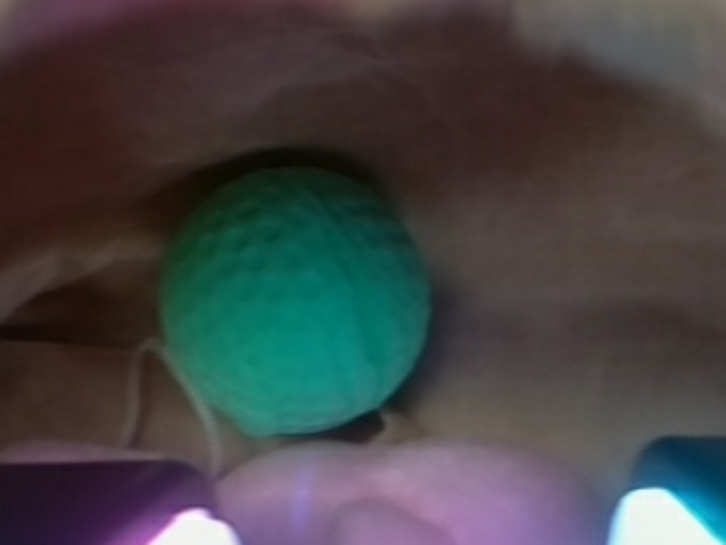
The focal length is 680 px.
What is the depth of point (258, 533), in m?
0.095
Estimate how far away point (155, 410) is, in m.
0.134
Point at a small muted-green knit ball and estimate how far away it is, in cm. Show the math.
Location: (295, 286)
Endpoints: (201, 395), (389, 208)
Apparent size = √((389 − 201)² + (395 − 208)²) = 265 px
True size ≈ 4.2 cm
Depth = focal length × true size / apparent size = 680 × 4.2 / 265 = 10.8 cm
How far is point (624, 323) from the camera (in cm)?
12.8
